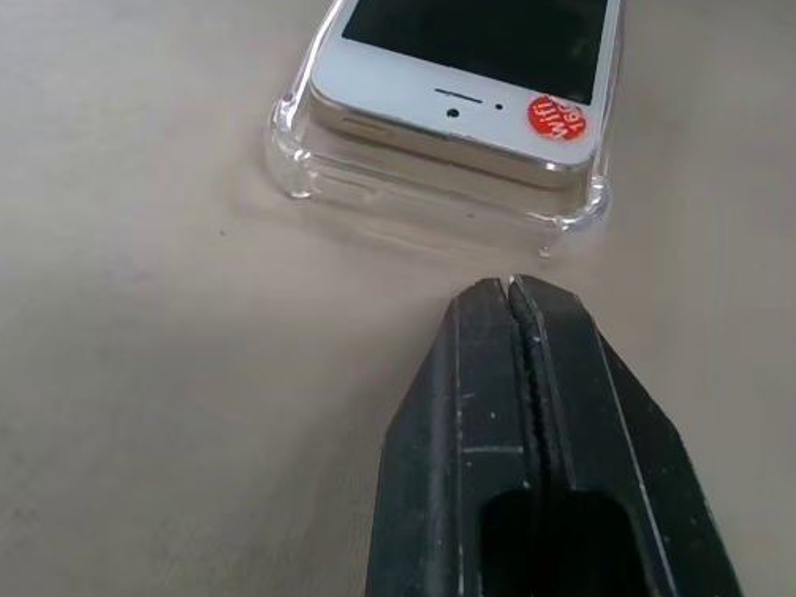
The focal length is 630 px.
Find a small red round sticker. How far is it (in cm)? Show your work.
Pixel: (556, 121)
Edges: (529, 110), (584, 129)
Apparent span = sqrt((584 - 529)^2 + (129 - 110)^2) = 58 px
Real span ≈ 1.1 cm
Distance = focal length * real span / apparent span = 630 * 1.1 / 58 = 11.9 cm
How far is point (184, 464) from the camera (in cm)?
8.5
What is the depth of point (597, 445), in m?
0.060
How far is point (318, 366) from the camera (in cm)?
9.6
